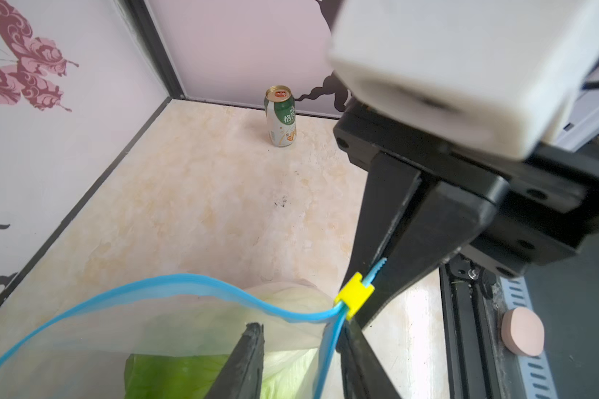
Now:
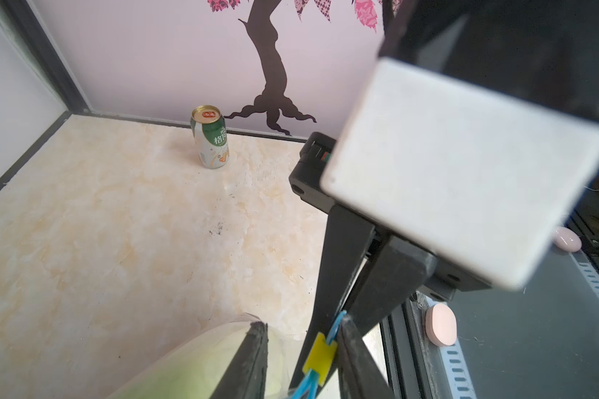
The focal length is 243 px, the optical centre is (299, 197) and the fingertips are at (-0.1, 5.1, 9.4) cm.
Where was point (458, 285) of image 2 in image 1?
[533, 256]
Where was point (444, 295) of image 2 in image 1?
[514, 269]
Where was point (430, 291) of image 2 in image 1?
[496, 263]
